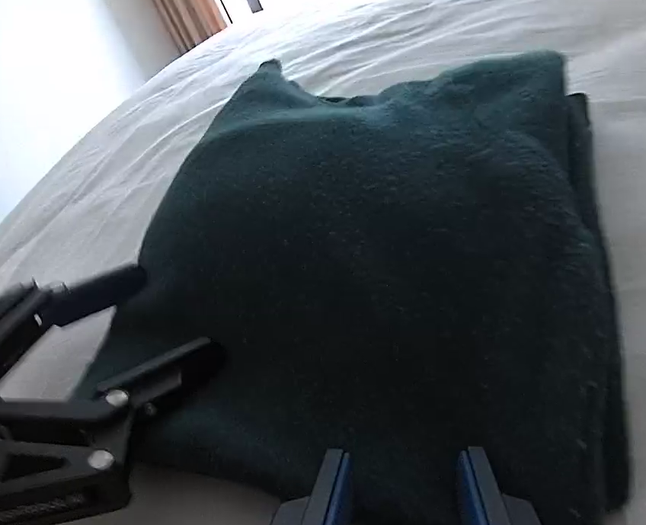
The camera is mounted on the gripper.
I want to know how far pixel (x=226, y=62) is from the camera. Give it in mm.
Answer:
About 803 millimetres.
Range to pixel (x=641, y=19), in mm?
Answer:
About 381 millimetres.
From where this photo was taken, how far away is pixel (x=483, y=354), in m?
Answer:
About 0.138 metres.
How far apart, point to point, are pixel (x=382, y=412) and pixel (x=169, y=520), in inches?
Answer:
About 4.1 inches.
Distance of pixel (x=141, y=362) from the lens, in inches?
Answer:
About 8.0 inches.
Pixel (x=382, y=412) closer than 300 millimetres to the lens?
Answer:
Yep.
